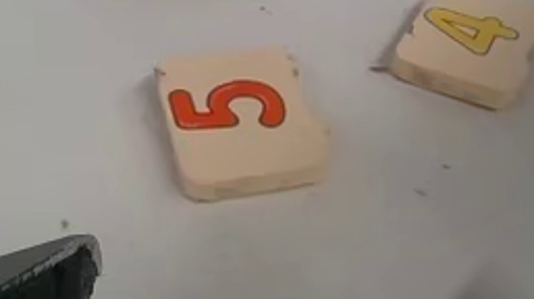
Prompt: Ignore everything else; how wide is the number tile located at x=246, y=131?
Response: 0.028 meters

